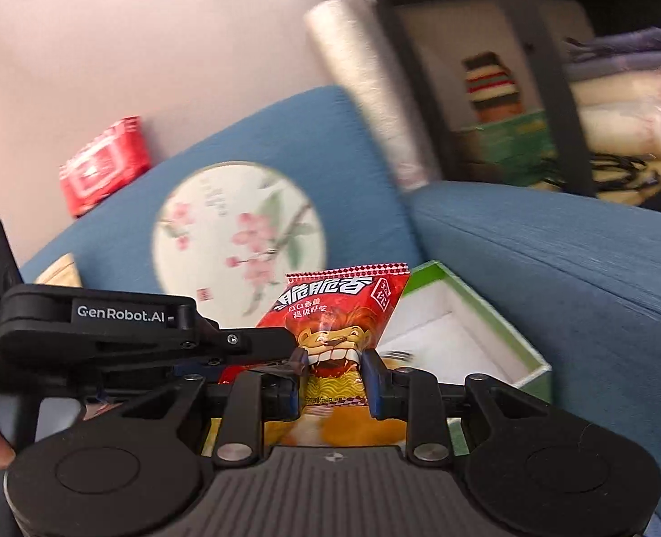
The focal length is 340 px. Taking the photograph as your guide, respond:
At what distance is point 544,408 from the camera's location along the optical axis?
2.54 inches

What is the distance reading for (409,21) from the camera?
41.6 centimetres

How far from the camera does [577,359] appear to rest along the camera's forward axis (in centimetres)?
14.7

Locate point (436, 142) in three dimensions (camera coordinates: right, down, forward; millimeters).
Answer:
(157, -188, 457)

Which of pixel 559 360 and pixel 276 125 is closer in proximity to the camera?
pixel 559 360

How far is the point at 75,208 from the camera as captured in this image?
41.5cm

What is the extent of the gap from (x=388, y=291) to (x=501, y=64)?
0.417m

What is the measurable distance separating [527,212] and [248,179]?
275 millimetres

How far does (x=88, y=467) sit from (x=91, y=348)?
0.064m

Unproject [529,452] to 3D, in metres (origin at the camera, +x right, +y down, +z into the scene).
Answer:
(0.038, 0.035, 0.049)

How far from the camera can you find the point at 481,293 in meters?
0.270

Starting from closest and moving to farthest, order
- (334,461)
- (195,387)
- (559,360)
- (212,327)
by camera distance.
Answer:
1. (334,461)
2. (195,387)
3. (212,327)
4. (559,360)

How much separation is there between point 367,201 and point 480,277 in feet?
0.563

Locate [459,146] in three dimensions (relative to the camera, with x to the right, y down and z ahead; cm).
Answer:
(19.2, -18.4, 45.3)

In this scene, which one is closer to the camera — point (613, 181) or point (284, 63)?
point (613, 181)

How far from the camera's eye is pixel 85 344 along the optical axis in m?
0.090

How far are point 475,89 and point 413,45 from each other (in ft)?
0.375

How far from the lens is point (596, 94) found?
36.1cm

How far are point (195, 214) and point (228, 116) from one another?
0.649 ft

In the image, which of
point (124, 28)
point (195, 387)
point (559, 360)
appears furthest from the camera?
point (124, 28)

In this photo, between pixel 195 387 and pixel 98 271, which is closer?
pixel 195 387

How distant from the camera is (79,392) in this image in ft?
0.358

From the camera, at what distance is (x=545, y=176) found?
0.371 meters
